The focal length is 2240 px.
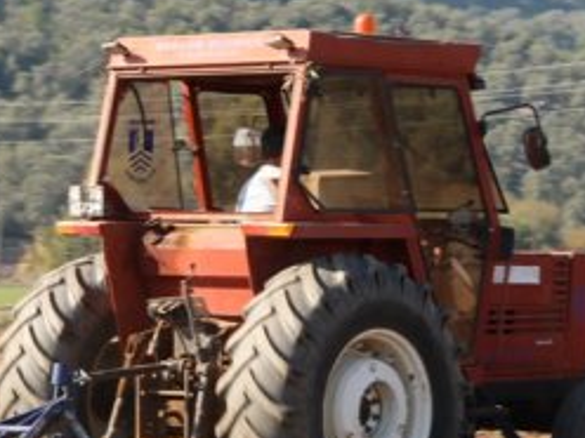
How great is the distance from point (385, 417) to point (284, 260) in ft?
2.82

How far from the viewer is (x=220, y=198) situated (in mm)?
11219

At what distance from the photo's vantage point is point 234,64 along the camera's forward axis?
10.2m

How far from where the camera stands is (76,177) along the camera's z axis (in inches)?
3079

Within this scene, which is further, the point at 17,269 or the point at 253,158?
the point at 17,269

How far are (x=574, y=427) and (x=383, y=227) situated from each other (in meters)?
1.80

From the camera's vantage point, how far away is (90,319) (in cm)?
1070

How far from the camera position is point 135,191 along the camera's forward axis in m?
10.8

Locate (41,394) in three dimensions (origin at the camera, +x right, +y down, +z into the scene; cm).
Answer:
(-119, 83, 1054)

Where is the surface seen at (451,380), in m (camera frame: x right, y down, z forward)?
(0.73, 0.74, 10.32)

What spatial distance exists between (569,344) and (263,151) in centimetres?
205

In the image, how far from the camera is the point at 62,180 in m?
77.2

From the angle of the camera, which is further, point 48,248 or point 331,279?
point 48,248

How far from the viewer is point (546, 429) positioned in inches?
459

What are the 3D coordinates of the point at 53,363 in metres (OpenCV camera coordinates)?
(-1.13, 0.69, 10.55)

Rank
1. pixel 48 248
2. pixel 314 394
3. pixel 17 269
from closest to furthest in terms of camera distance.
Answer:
pixel 314 394 < pixel 48 248 < pixel 17 269

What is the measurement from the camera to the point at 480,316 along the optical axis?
36.3 ft

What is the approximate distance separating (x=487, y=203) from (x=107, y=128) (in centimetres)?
190

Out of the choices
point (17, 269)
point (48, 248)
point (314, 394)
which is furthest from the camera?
point (17, 269)

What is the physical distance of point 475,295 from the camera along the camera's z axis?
36.3 feet

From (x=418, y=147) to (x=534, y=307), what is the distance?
1.29 m

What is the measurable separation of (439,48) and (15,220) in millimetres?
65953

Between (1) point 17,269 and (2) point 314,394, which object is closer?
(2) point 314,394
